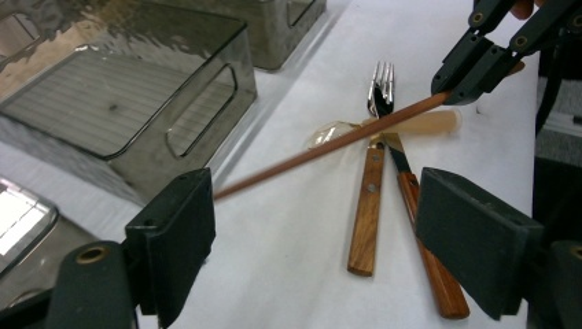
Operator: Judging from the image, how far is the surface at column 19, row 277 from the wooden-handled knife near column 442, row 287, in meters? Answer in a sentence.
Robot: In the real scene, the surface at column 19, row 277 and the wooden-handled knife near column 442, row 287 are separated by 0.216m, point to point.
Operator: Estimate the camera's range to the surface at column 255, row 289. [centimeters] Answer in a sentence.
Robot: The depth of the surface at column 255, row 289 is 19.1cm.
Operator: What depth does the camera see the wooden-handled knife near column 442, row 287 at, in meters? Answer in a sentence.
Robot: The range from the camera to the wooden-handled knife near column 442, row 287 is 0.173m.
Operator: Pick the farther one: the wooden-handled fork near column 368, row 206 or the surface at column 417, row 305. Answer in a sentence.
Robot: Of the wooden-handled fork near column 368, row 206 and the surface at column 417, row 305, the one farther from the camera is the wooden-handled fork near column 368, row 206.
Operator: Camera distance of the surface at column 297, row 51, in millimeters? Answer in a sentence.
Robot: The distance from the camera to the surface at column 297, row 51 is 338mm.
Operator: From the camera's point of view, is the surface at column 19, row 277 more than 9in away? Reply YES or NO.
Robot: NO
